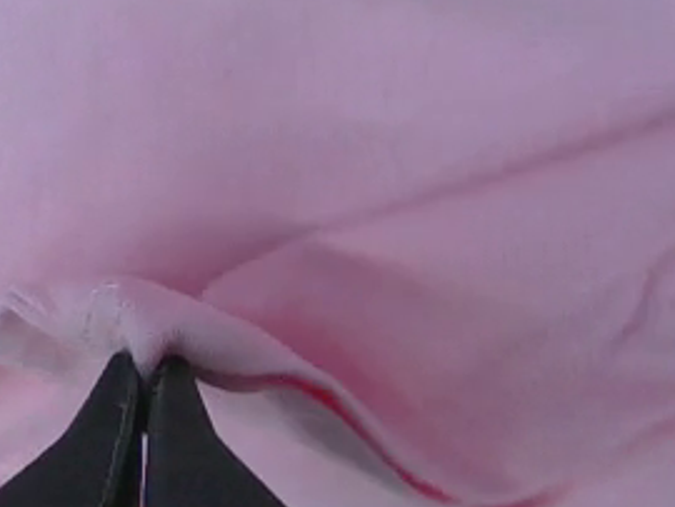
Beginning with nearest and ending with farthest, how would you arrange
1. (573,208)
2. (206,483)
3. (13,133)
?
(206,483)
(573,208)
(13,133)

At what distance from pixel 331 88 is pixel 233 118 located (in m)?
0.019

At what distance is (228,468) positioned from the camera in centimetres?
9.8

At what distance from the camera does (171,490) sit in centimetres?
9.1

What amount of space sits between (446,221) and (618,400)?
0.041 m

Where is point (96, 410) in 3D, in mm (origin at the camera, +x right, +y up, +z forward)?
(-29, -19, 116)

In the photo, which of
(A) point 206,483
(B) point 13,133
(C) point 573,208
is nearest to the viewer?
(A) point 206,483

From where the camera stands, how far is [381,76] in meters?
0.169

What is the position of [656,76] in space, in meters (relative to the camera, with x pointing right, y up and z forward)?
(0.048, 0.027, 0.160)

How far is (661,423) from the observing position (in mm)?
173

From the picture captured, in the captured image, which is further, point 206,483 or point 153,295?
point 153,295

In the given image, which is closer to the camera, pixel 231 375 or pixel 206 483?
pixel 206 483

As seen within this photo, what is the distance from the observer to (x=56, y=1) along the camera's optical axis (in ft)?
0.586

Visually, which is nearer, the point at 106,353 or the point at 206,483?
the point at 206,483

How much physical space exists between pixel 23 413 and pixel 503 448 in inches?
3.91

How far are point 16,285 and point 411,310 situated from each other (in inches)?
3.17

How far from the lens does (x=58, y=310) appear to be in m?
0.191

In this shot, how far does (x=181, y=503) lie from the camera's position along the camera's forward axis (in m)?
0.088

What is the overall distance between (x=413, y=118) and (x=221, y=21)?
1.49 inches

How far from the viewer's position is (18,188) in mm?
192

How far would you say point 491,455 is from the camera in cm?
18.2

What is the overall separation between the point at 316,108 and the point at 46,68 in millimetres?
54

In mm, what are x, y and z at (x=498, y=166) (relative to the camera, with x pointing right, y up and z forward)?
(26, 15, 169)
